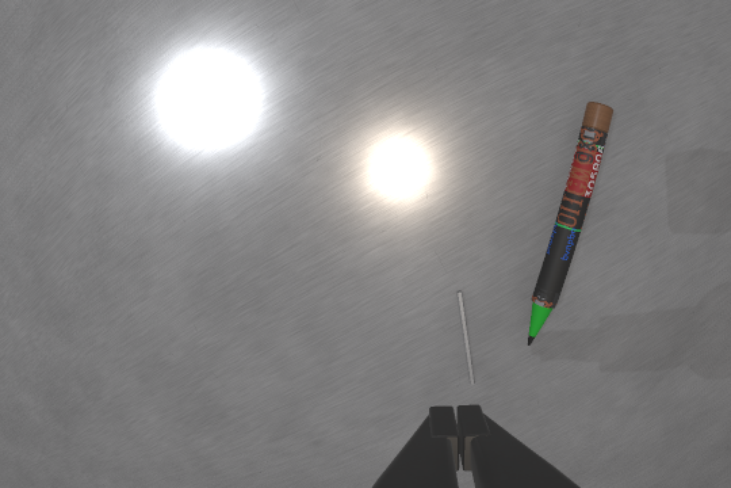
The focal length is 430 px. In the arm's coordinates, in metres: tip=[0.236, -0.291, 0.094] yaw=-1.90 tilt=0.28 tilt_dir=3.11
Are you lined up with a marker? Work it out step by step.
Marker: at (570, 213)
Going straight down, the gripper lands at: (424, 299)
Offset right in the picture ≈ 0.075 m
Offset up in the picture ≈ 0.048 m
Picture right, in the arm's axes = (cos(yaw), sin(yaw)) = (cos(-1.90), sin(-1.90)) = (-0.323, -0.946)
Picture up, in the arm's axes = (-sin(yaw), cos(yaw)) = (0.946, -0.323)
Move = offset right × picture right + offset up × picture up = 0.075 × (-0.323, -0.946) + 0.048 × (0.946, -0.323) = (0.021, -0.086) m
New position = tip + move = (0.236, -0.291) + (0.021, -0.086) = (0.257, -0.377) m
Distance to move = √(0.021² + (-0.086)²) = 0.089 m
Lined up (within 0.02 m)? 0.089 ≥ 0.02, so no
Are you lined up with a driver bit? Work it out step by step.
Driver bit: at (464, 336)
Going straight down, the gripper lands at: (424, 299)
Offset right in the picture ≈ 0.023 m
Offset up in the picture ≈ -0.023 m
Picture right, in the arm's axes = (cos(yaw), sin(yaw)) = (cos(-1.90), sin(-1.90)) = (-0.323, -0.946)
Picture up, in the arm's axes = (-sin(yaw), cos(yaw)) = (0.946, -0.323)
Move = offset right × picture right + offset up × picture up = 0.023 × (-0.323, -0.946) + (-0.023) × (0.946, -0.323) = (-0.029, -0.014) m
New position = tip + move = (0.236, -0.291) + (-0.029, -0.014) = (0.207, -0.305) m
Distance to move = √((-0.029)² + (-0.014)²) = 0.032 m
Lined up (within 0.02 m)? 0.032 ≥ 0.02, so no
